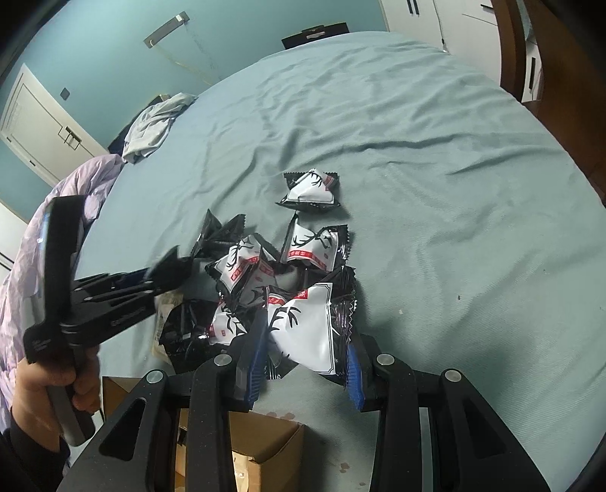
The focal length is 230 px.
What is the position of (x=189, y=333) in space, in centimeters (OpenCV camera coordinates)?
(-9.5, 6.4, 17.1)

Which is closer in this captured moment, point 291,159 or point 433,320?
point 433,320

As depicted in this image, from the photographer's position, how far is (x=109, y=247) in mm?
381

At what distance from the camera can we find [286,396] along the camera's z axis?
16.2 cm

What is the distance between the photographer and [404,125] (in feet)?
0.753

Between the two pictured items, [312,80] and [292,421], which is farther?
[312,80]

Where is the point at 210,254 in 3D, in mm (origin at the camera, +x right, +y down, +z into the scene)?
(-94, -3, 225)

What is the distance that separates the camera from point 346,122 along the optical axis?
0.863 ft

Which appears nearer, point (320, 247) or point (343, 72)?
point (320, 247)

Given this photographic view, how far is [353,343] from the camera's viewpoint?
0.298 feet

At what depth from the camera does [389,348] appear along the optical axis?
0.151 m

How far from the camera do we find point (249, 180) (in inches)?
10.82

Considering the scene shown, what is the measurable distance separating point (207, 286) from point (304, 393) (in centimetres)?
14.5

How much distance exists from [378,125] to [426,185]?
0.362ft

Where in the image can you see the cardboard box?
[261, 447]

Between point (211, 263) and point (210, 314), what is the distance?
0.167 feet

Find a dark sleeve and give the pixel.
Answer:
(23,454)

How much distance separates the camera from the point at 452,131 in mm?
203

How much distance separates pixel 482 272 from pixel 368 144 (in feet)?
0.584
